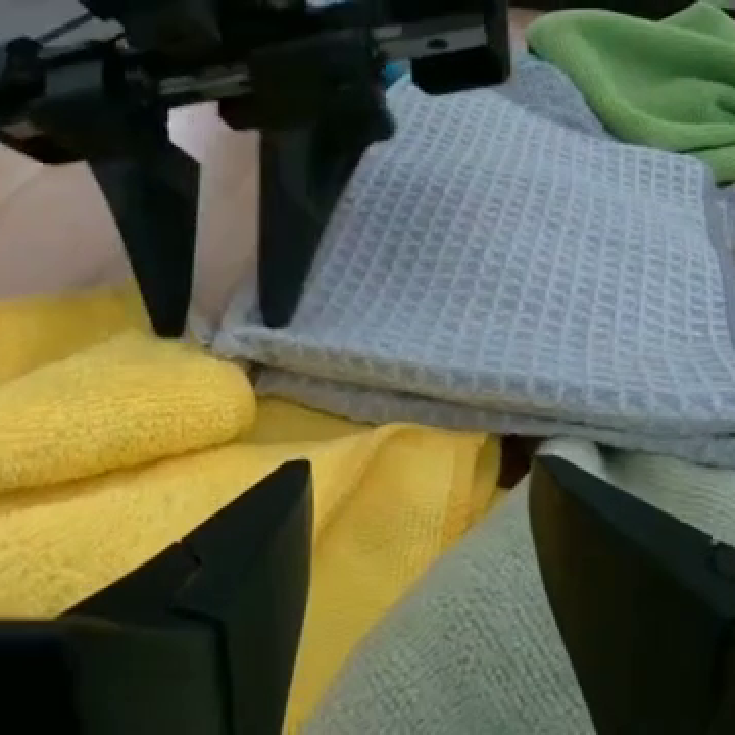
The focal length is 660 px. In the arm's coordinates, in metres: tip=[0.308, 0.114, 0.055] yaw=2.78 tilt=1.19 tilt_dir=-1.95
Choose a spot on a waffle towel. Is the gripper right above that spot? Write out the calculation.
Waffle towel: at (460, 666)
Going straight down, the gripper lands at: (399, 599)
Offset right in the image ≈ 0.011 m
Offset up in the image ≈ -0.014 m
Image right, in the arm's axes = (cos(yaw), sin(yaw)) = (cos(2.78), sin(2.78)) = (-0.935, 0.354)
Image up, in the arm's axes = (-sin(yaw), cos(yaw)) = (-0.354, -0.935)
Move = offset right * image right + offset up * image up = 0.011 * (-0.935, 0.354) + (-0.014) * (-0.354, -0.935) = (-0.005, 0.017) m
New position = tip + move = (0.308, 0.114) + (-0.005, 0.017) = (0.303, 0.131) m
Length of the move = sqrt((-0.005)^2 + 0.017^2) = 0.018 m
Lined up (within 0.02 m)? 0.018 < 0.02, so yes
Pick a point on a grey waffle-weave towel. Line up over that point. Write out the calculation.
Grey waffle-weave towel: at (531, 303)
Going straight down, the gripper lands at: (399, 599)
Offset right in the image ≈ 0.045 m
Offset up in the image ≈ 0.097 m
Image right, in the arm's axes = (cos(yaw), sin(yaw)) = (cos(2.78), sin(2.78)) = (-0.935, 0.354)
Image up, in the arm's axes = (-sin(yaw), cos(yaw)) = (-0.354, -0.935)
Move = offset right * image right + offset up * image up = 0.045 * (-0.935, 0.354) + 0.097 * (-0.354, -0.935) = (-0.076, -0.075) m
New position = tip + move = (0.308, 0.114) + (-0.076, -0.075) = (0.232, 0.039) m
Length of the move = sqrt((-0.076)^2 + (-0.075)^2) = 0.107 m
Lined up already (within 0.02 m)? 0.107 >= 0.02, so no
